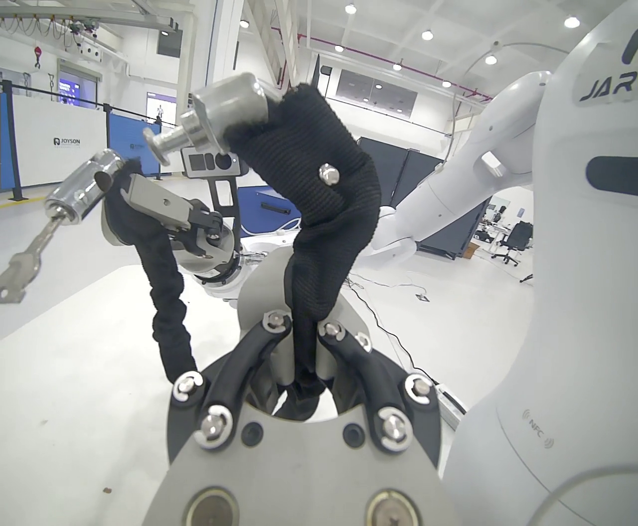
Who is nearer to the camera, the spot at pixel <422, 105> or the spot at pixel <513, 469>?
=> The spot at pixel <513, 469> is closer.
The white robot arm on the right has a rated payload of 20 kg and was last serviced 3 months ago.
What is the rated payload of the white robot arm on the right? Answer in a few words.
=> 20 kg
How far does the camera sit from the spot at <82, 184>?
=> The camera is 11.5 cm from the spot at <82, 184>.
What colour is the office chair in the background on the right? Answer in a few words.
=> Black
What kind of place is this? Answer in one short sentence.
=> It is a bright indoor robotics lab or workshop with white walls and a pale floor.
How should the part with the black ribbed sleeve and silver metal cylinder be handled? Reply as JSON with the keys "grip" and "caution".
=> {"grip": "hold it firmly by the rigid metal cylinder", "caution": "avoid pulling or snagging the flexible black sleeve"}
